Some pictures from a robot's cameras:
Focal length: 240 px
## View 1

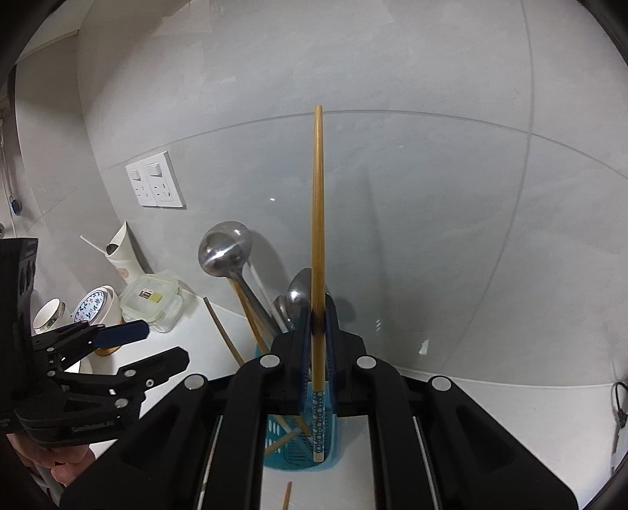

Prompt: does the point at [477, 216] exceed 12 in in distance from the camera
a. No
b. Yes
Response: a. No

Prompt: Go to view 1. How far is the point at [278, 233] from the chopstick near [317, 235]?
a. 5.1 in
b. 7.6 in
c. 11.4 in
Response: a. 5.1 in

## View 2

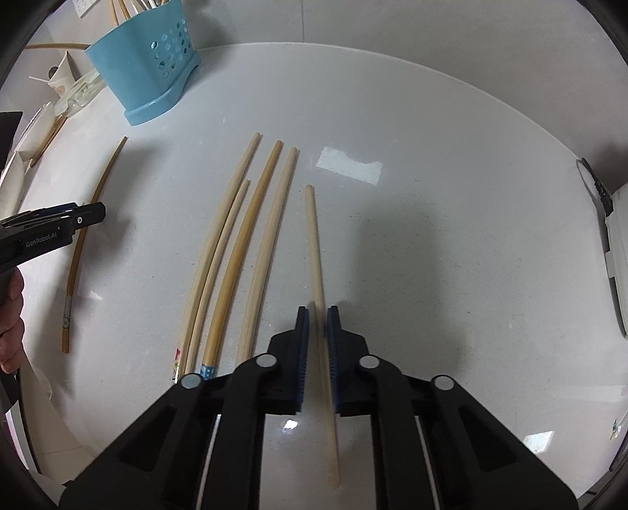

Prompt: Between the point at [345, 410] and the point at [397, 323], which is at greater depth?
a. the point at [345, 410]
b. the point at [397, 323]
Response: b. the point at [397, 323]

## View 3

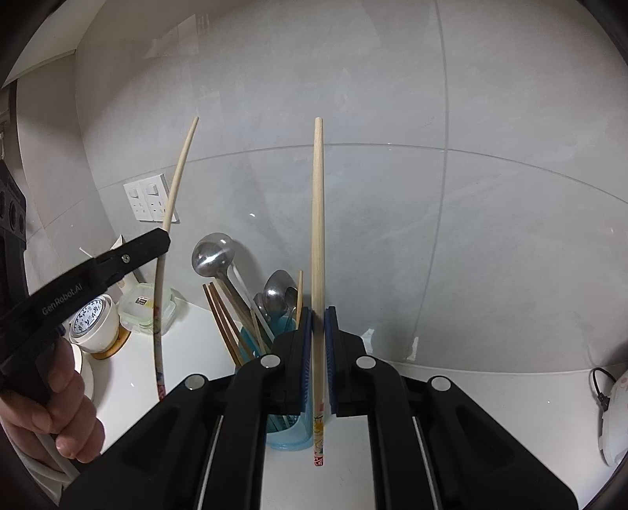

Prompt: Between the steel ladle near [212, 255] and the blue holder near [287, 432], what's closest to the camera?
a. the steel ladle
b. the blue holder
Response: b. the blue holder

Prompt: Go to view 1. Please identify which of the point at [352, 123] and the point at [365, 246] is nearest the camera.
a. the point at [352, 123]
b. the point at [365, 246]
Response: a. the point at [352, 123]

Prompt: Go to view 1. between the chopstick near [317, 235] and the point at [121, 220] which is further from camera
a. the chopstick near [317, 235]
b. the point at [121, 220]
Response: b. the point at [121, 220]

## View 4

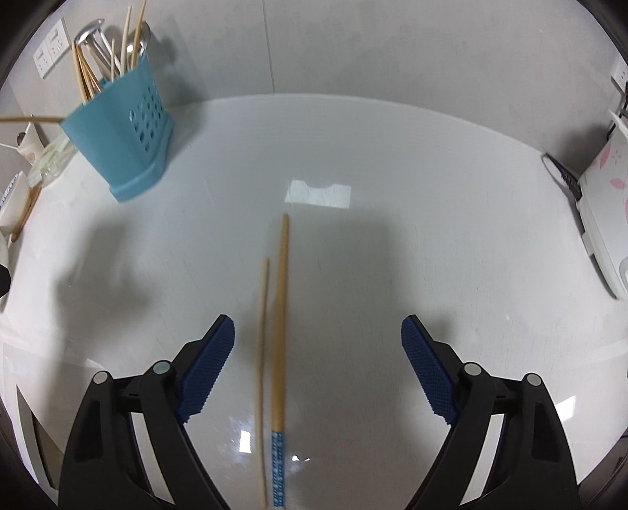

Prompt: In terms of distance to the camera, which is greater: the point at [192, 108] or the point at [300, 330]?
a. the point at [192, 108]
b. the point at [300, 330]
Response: a. the point at [192, 108]

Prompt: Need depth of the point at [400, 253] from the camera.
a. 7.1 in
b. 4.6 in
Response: a. 7.1 in

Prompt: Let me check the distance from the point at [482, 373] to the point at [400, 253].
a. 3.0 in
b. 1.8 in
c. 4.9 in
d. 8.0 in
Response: c. 4.9 in

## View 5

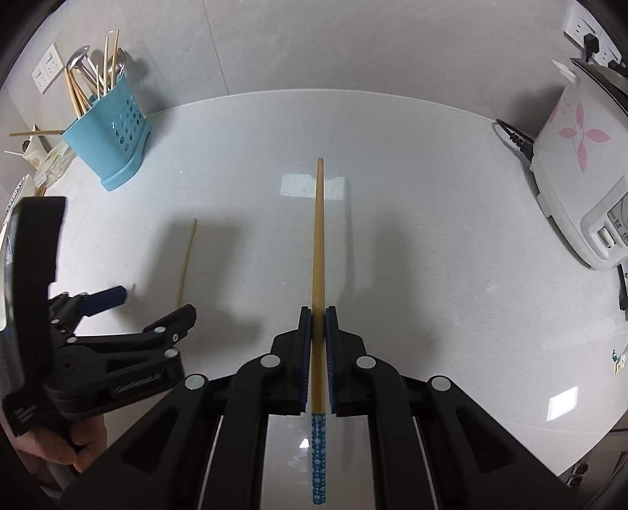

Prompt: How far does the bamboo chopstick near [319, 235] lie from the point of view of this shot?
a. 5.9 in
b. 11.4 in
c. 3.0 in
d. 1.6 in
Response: a. 5.9 in

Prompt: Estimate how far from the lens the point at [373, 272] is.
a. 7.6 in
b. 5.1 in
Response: a. 7.6 in

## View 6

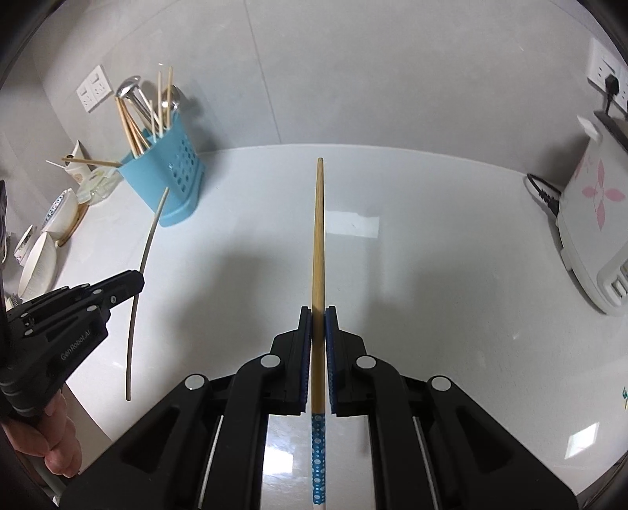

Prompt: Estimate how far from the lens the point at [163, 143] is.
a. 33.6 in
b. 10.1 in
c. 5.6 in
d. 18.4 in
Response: b. 10.1 in

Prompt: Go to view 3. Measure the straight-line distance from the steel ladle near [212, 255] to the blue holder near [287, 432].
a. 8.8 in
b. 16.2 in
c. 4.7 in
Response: a. 8.8 in

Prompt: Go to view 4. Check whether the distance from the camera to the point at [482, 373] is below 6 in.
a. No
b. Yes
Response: b. Yes

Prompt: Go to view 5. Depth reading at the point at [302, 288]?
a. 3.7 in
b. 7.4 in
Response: b. 7.4 in

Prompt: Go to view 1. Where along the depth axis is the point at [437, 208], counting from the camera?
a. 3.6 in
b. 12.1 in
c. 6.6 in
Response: c. 6.6 in

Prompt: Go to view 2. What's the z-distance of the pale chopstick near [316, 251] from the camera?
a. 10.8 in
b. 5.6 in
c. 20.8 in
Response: b. 5.6 in

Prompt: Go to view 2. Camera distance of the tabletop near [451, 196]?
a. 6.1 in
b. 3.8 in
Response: a. 6.1 in

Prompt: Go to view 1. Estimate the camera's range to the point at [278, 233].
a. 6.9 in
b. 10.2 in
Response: b. 10.2 in

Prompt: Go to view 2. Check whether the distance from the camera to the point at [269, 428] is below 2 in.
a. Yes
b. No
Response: b. No

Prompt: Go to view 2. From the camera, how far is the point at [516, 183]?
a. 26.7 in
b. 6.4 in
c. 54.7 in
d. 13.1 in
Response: b. 6.4 in

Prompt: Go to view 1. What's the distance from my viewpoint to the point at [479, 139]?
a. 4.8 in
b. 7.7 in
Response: a. 4.8 in

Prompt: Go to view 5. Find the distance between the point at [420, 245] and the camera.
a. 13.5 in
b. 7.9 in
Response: b. 7.9 in

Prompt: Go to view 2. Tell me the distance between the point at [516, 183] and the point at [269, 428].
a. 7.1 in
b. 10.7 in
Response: b. 10.7 in

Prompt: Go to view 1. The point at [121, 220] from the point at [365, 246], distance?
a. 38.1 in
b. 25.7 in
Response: b. 25.7 in

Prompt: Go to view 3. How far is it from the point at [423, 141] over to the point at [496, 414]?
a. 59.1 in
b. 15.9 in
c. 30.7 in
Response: b. 15.9 in

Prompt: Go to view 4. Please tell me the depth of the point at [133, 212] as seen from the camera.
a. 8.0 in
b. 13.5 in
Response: a. 8.0 in

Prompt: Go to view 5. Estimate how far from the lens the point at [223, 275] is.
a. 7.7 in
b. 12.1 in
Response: a. 7.7 in

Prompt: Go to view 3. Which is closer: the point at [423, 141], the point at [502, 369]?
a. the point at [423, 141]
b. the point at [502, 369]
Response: a. the point at [423, 141]

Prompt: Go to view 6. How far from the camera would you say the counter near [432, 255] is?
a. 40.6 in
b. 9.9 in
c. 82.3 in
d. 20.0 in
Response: b. 9.9 in

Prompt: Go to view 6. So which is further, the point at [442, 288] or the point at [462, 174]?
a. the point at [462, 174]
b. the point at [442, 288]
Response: a. the point at [462, 174]

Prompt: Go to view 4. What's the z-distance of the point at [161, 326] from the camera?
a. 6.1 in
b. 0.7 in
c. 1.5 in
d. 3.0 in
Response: a. 6.1 in

